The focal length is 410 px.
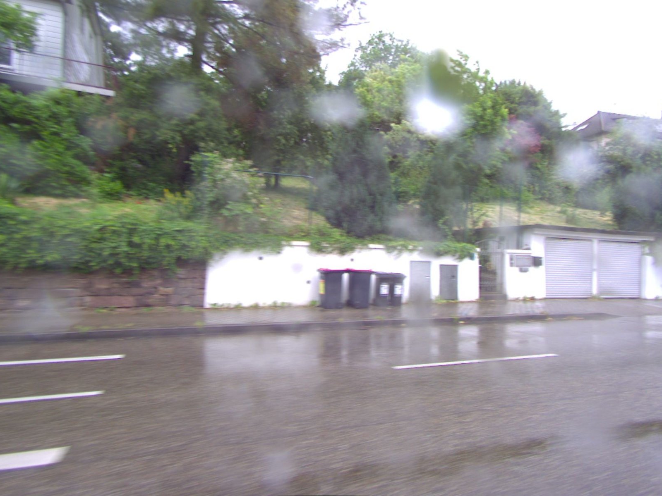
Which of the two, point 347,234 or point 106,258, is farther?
point 347,234

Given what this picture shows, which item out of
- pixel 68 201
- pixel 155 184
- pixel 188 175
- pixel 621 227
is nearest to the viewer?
pixel 68 201

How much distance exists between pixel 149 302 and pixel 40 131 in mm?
6490

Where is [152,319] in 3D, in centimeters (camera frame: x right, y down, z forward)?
(-418, 160, 947)

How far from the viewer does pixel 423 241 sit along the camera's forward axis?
12742mm

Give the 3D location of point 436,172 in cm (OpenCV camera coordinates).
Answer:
(344, -239, 1339)

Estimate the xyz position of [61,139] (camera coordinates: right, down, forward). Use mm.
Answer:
(-9535, -3689, 14292)

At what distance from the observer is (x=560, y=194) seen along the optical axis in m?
35.8

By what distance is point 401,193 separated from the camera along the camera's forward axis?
1644 centimetres

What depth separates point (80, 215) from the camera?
993cm

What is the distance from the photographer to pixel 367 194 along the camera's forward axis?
12301 mm

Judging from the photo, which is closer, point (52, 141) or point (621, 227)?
point (52, 141)

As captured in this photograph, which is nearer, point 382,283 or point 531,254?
point 382,283

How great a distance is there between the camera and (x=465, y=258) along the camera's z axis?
1340 cm

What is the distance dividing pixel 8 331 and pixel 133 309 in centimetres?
241

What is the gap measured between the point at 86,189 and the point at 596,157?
26.5m

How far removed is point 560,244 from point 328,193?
9.30m

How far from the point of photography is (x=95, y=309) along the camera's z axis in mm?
9064

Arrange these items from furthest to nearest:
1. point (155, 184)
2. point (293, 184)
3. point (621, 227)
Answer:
1. point (293, 184)
2. point (621, 227)
3. point (155, 184)

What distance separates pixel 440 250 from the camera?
12.9 meters

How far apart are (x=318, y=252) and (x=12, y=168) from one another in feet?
29.9

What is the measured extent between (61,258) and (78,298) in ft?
3.10

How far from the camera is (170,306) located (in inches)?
386
